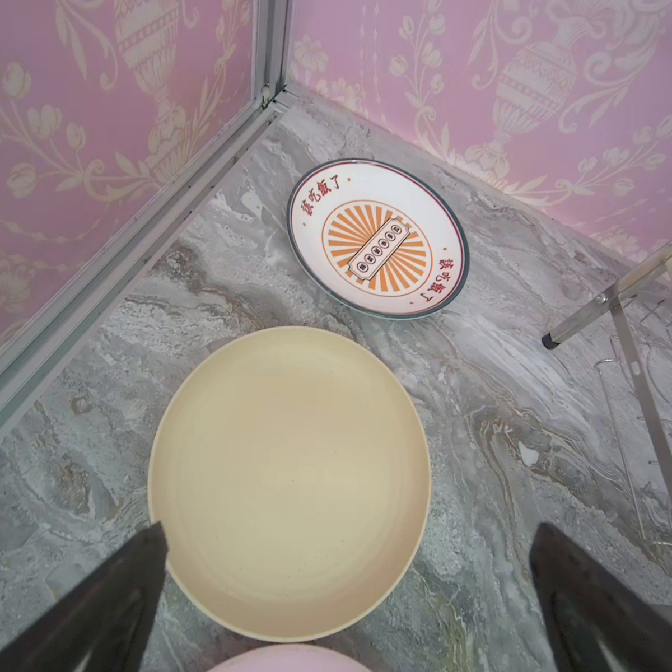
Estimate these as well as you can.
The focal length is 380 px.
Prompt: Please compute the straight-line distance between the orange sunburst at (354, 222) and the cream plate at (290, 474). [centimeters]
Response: 25.4 cm

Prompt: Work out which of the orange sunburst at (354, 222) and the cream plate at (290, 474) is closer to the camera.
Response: The cream plate

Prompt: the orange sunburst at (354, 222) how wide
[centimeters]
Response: 12.2 cm

